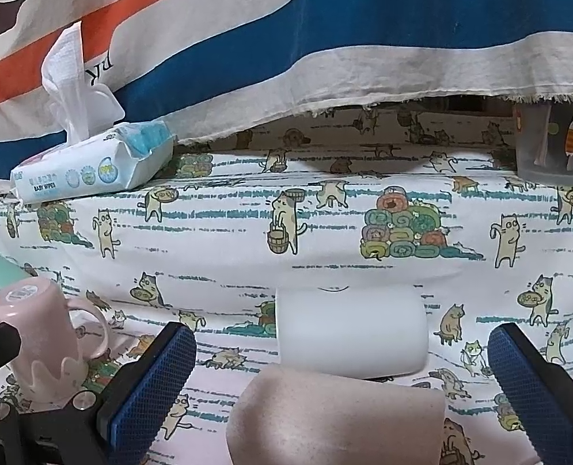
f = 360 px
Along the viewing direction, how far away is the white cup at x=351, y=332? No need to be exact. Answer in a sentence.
The scene depth at the white cup at x=351, y=332 is 24 centimetres.

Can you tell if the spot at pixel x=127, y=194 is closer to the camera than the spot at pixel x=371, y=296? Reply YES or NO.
NO

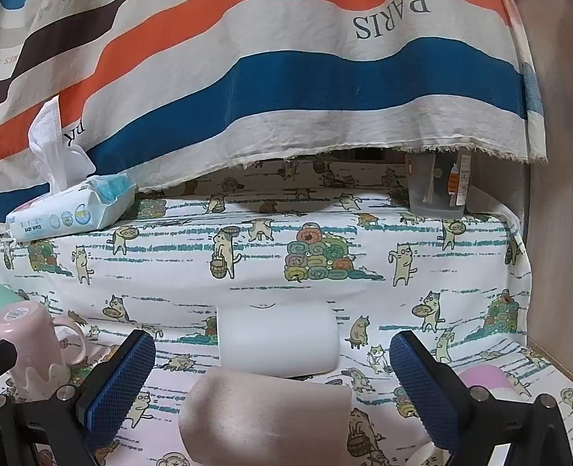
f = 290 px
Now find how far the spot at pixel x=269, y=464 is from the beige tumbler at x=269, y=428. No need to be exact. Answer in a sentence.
The beige tumbler at x=269, y=428 and the spot at pixel x=269, y=464 sit about 3 centimetres from each other.

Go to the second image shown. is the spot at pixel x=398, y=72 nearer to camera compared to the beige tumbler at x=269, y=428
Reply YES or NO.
NO

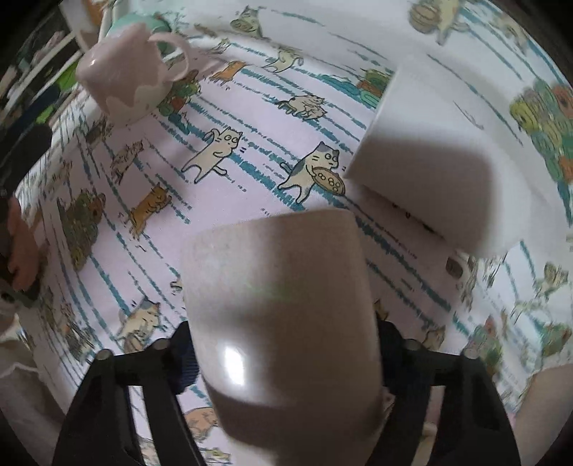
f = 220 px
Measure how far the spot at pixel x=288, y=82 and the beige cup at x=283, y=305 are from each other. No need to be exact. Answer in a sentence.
The distance of the spot at pixel x=288, y=82 from the beige cup at x=283, y=305 is about 19 centimetres.

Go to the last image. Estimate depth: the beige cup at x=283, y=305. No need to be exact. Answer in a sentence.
The beige cup at x=283, y=305 lies at roughly 6 centimetres from the camera.

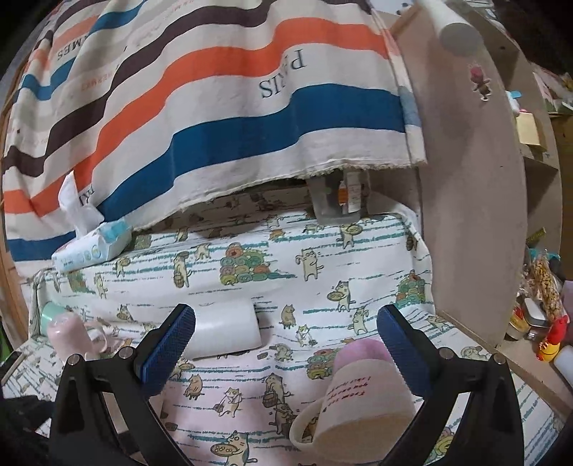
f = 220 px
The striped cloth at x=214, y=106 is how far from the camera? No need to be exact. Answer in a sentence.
From the viewpoint of this photo, the striped cloth at x=214, y=106 is 26 centimetres away.

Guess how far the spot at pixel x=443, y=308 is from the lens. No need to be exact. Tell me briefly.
The depth of the spot at pixel x=443, y=308 is 29 centimetres.

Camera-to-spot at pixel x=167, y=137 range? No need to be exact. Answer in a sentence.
Looking through the camera, the spot at pixel x=167, y=137 is about 29 centimetres away.

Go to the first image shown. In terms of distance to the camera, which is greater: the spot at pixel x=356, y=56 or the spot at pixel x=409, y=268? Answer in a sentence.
Of the spot at pixel x=356, y=56 and the spot at pixel x=409, y=268, the more remote from the camera is the spot at pixel x=409, y=268.

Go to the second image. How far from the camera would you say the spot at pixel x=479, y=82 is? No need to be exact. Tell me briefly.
The spot at pixel x=479, y=82 sits 21 centimetres from the camera.

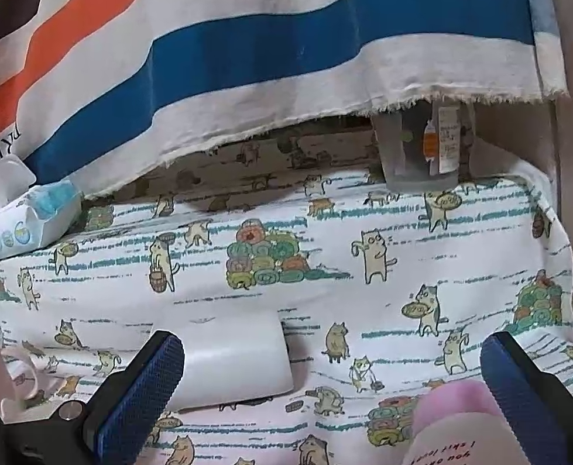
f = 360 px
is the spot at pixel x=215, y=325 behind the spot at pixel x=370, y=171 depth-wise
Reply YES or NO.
NO

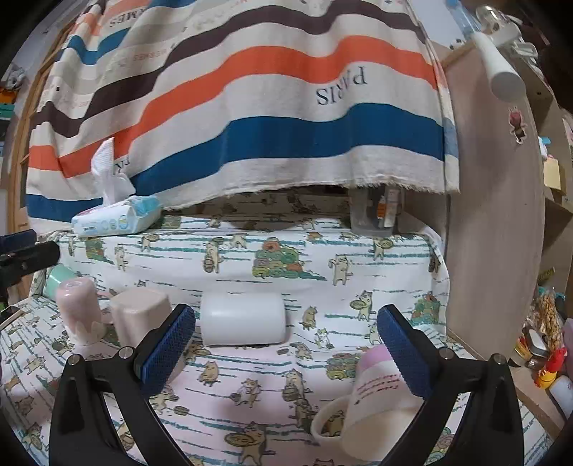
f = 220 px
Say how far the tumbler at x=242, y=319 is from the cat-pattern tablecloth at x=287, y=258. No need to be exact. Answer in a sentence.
In the real scene, the tumbler at x=242, y=319 and the cat-pattern tablecloth at x=287, y=258 are separated by 11 centimetres, point to point.

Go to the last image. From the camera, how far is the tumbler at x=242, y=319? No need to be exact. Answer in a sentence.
The camera's distance to the tumbler at x=242, y=319 comes out to 27 centimetres.

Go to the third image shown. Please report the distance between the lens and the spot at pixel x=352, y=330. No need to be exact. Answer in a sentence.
Looking through the camera, the spot at pixel x=352, y=330 is about 7 centimetres away.

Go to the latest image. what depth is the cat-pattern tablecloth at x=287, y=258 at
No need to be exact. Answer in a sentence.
From the lens, the cat-pattern tablecloth at x=287, y=258 is about 33 centimetres away.

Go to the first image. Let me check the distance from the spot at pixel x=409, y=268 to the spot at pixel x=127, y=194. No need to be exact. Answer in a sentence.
A string stretched from the spot at pixel x=409, y=268 to the spot at pixel x=127, y=194 would measure 29 centimetres.

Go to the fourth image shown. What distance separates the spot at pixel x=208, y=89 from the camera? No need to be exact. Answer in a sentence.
The camera sees the spot at pixel x=208, y=89 at a depth of 25 centimetres.

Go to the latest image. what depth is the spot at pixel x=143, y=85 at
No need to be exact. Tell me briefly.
The spot at pixel x=143, y=85 sits 33 centimetres from the camera.

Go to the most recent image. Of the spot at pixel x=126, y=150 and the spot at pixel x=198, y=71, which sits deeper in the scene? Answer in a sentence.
Seen from the camera, of the spot at pixel x=126, y=150 and the spot at pixel x=198, y=71 the further one is the spot at pixel x=126, y=150.

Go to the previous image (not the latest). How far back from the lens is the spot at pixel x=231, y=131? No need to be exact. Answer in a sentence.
The camera sees the spot at pixel x=231, y=131 at a depth of 30 centimetres.

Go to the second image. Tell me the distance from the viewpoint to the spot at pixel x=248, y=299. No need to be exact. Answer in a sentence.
Looking through the camera, the spot at pixel x=248, y=299 is about 30 centimetres away.

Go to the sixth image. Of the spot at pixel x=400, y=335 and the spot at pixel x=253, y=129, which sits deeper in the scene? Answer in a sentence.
Of the spot at pixel x=400, y=335 and the spot at pixel x=253, y=129, the one with the larger depth is the spot at pixel x=253, y=129.

